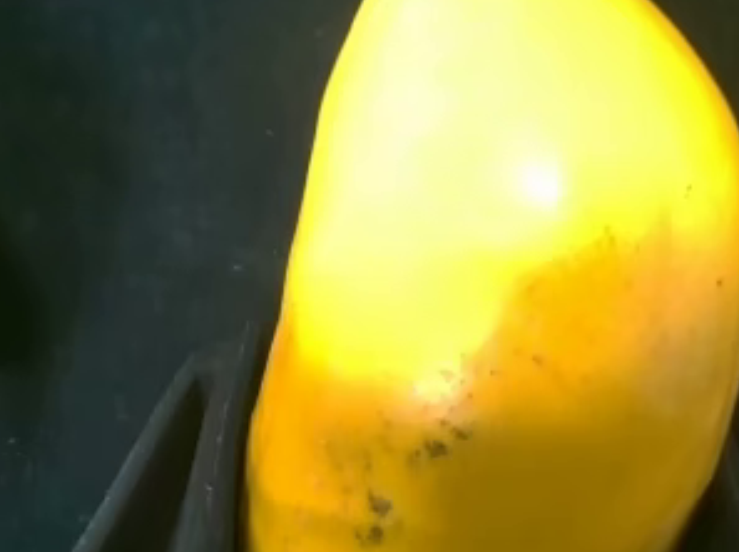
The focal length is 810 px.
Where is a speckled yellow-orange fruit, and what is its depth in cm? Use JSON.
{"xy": [496, 369], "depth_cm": 8.5}
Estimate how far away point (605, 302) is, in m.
0.08
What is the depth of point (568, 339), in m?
0.08
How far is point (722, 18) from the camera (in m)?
0.11
